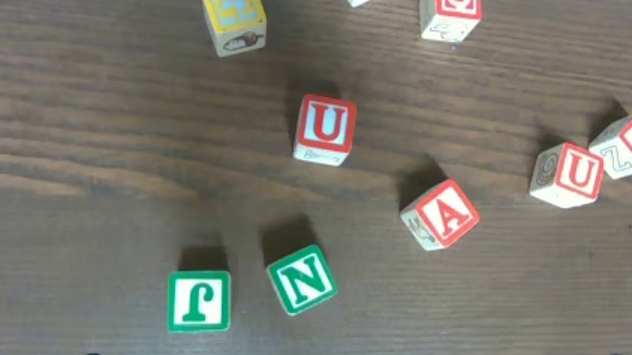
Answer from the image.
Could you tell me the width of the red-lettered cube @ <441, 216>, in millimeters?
about 36 mm
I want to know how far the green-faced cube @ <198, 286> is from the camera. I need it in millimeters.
about 246 mm
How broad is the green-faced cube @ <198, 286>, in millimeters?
about 30 mm
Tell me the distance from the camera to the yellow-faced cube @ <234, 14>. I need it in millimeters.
about 270 mm
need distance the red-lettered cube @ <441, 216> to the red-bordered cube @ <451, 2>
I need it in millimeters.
about 134 mm
